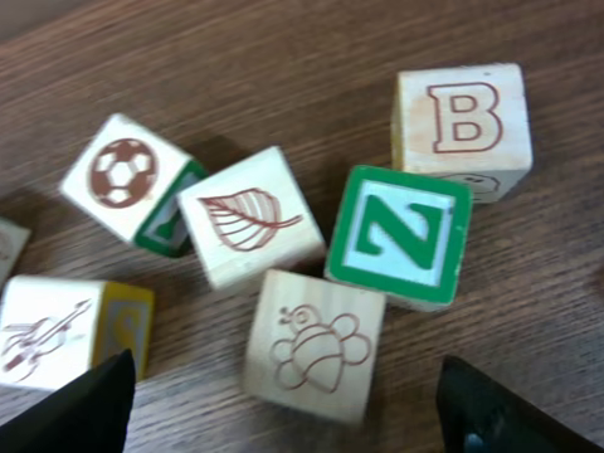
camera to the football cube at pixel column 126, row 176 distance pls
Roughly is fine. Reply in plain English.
Maybe 12 centimetres.
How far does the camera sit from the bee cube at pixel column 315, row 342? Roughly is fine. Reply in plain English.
The bee cube at pixel column 315, row 342 sits about 10 centimetres away.
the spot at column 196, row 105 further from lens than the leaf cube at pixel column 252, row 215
yes
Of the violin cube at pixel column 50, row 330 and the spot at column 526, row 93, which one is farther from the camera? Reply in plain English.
The spot at column 526, row 93 is more distant.
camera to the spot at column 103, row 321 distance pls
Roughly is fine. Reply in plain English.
About 11 centimetres from the camera.
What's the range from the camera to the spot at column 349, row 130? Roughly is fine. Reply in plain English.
Around 15 centimetres.
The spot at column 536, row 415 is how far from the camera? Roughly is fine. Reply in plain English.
I'd estimate 7 centimetres.
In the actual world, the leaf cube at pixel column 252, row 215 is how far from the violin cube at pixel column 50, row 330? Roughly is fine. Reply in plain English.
It comes to 7 centimetres.
